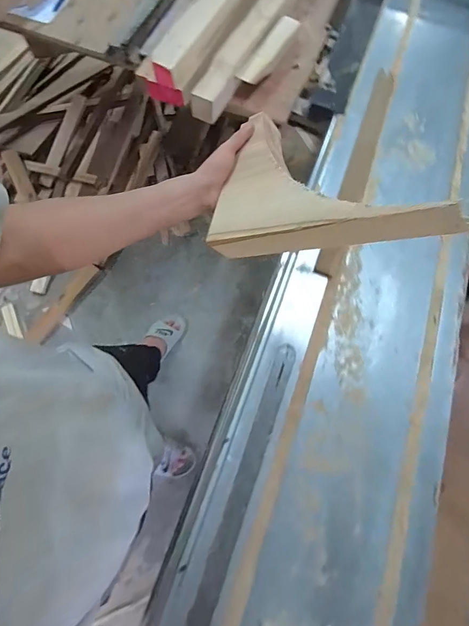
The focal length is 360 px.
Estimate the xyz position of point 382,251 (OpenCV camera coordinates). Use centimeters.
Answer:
(27.0, -12.4, 64.3)

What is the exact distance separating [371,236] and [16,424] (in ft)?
1.050

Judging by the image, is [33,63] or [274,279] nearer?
[274,279]

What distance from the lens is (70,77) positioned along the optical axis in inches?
58.23

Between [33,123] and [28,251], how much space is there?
4.887ft

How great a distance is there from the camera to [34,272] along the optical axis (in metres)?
0.408

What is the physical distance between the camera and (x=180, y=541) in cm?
56.5

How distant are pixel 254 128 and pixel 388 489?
536mm

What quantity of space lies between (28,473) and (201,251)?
1.284 metres

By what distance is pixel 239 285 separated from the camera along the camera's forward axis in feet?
4.883

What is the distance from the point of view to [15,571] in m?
0.261

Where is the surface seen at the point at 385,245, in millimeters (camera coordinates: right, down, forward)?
(274, -134, 640)

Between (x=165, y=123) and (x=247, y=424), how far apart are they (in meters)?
1.552

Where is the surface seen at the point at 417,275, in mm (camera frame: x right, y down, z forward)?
(323, -79, 634)

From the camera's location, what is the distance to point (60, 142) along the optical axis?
1.484 meters

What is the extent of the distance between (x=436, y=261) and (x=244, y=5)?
77.9 centimetres

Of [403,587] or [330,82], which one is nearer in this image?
[403,587]

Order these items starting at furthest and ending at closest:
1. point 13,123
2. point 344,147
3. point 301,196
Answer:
point 13,123 > point 344,147 > point 301,196

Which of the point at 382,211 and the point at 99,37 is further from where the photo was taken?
the point at 99,37

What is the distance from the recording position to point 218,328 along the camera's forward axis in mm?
1483

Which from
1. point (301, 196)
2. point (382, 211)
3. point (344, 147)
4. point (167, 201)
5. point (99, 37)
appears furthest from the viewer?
point (99, 37)

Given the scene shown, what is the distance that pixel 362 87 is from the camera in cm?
71.4

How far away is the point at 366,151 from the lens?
70.0cm
